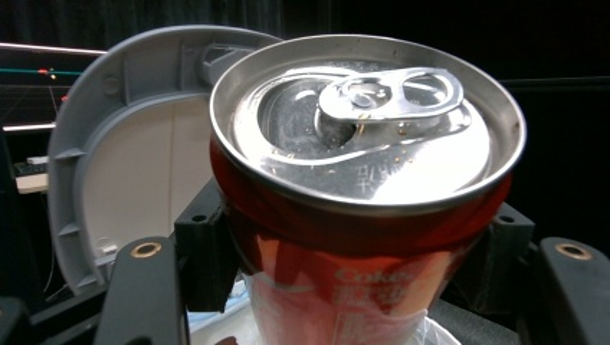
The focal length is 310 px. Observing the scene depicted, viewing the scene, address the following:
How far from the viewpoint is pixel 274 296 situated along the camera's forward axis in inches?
3.02

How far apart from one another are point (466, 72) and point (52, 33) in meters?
1.902

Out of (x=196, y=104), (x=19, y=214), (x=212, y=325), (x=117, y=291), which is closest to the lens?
(x=117, y=291)

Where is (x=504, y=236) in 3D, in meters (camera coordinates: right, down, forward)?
(0.046, 0.015, 0.072)

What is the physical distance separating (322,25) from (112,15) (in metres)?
1.067

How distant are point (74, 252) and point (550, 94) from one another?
1.196 m

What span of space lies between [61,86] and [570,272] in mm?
1680

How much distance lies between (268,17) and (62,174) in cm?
228.5

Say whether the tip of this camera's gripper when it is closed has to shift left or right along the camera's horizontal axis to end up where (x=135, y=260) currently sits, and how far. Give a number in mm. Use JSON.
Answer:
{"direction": "left", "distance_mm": 46}

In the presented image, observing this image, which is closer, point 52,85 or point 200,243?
point 200,243

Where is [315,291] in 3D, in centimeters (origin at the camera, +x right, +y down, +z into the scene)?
(0.2, 2.6, 6.8)

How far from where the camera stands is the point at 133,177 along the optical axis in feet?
0.595

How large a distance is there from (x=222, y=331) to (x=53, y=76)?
59.38 inches

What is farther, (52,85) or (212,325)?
(52,85)

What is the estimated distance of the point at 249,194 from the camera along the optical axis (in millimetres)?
63

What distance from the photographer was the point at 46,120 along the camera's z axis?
128.6 cm

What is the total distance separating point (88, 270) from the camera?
18.3 cm

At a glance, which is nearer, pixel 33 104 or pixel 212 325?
pixel 212 325

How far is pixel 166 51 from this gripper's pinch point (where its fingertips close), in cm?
11.8

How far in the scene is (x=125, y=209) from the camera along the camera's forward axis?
0.616ft

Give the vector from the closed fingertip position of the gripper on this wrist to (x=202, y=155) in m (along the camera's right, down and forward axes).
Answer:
(-0.080, -0.019, 0.100)

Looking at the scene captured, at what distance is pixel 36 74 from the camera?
124.2 cm

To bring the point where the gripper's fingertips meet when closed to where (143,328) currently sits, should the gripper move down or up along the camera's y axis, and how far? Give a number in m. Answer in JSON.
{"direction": "down", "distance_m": 0.018}

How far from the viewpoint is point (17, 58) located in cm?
120.7

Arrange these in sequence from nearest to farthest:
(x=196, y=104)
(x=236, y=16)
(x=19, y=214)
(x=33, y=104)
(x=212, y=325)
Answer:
(x=196, y=104)
(x=212, y=325)
(x=19, y=214)
(x=33, y=104)
(x=236, y=16)

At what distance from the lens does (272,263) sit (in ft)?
0.224

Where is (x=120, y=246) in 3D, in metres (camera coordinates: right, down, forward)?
(-0.117, 0.047, 0.196)
